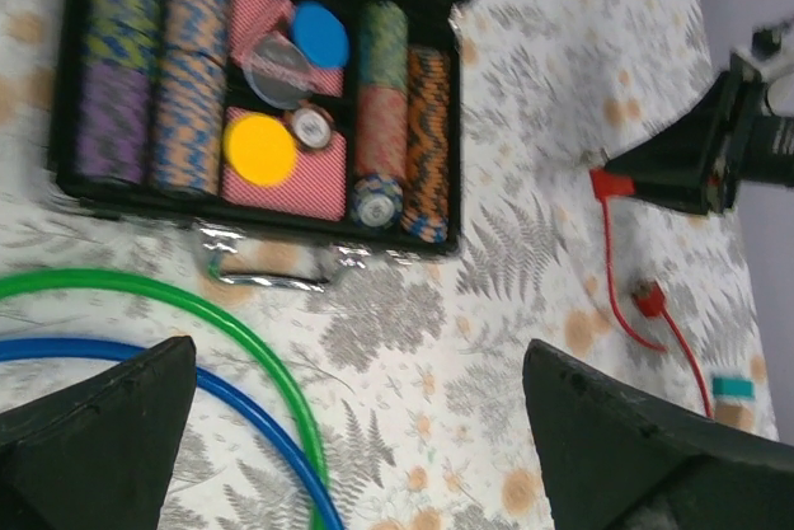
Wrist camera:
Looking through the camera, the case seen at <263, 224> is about 14.1 inches away.
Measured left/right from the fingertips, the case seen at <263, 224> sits 2.5 inches to the left.
